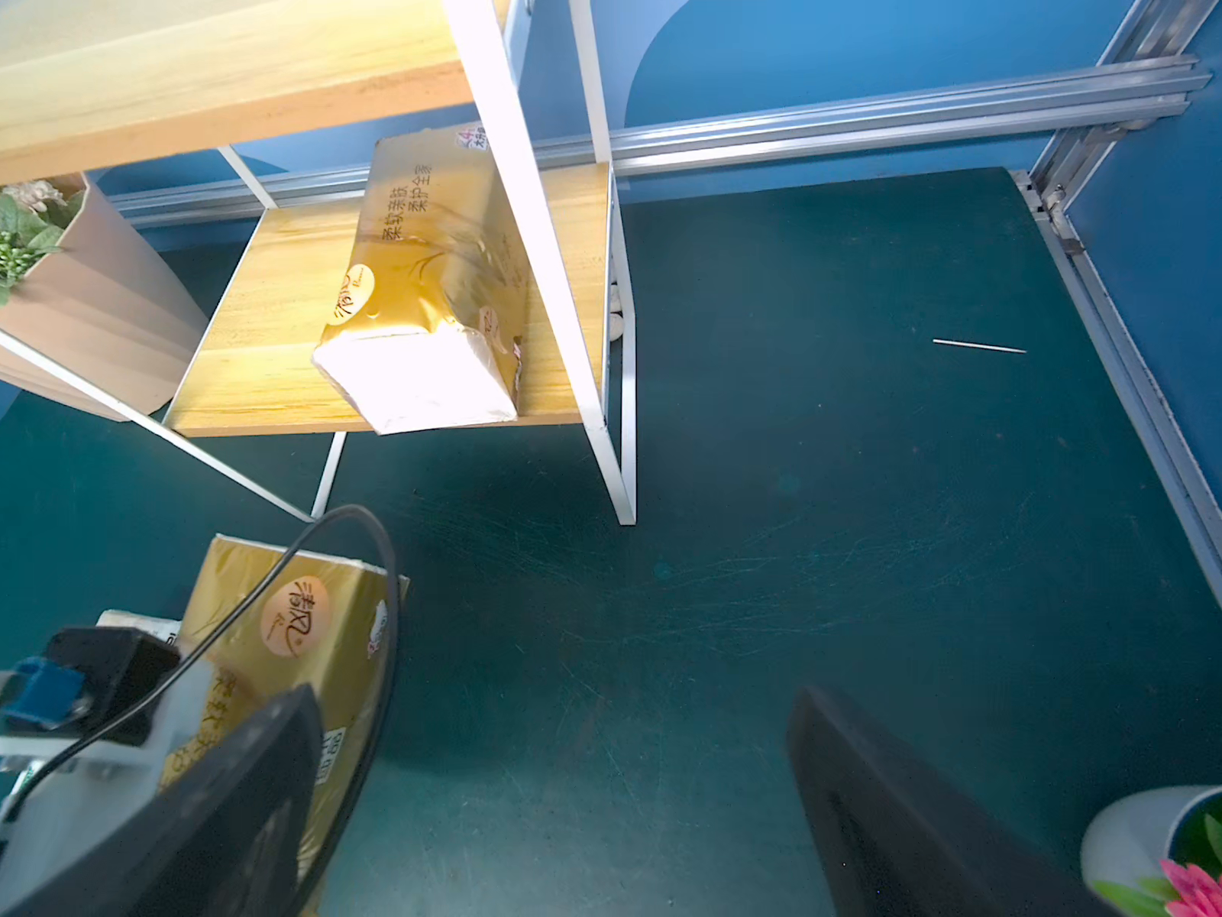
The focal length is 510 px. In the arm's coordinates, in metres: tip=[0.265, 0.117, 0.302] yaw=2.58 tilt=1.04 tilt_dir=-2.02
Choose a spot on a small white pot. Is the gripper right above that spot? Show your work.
Small white pot: pixel (1129, 835)
Spot straight below the gripper: (638, 771)
Offset right in the image ≈ 0.230 m
Offset up in the image ≈ -0.025 m
Image right, in the arm's axes = (cos(yaw), sin(yaw)) = (cos(2.58), sin(2.58)) = (-0.846, 0.533)
Image up, in the arm's axes = (-sin(yaw), cos(yaw)) = (-0.533, -0.846)
Move = offset right × image right + offset up × image up = 0.230 × (-0.846, 0.533) + (-0.025) × (-0.533, -0.846) = (-0.181, 0.144) m
Goal = tip + move = (0.265, 0.117) + (-0.181, 0.144) = (0.084, 0.261) m
Length of the move = √((-0.181)² + 0.144²) = 0.231 m
Lined up (within 0.02 m)? 0.231 ≥ 0.02, so no
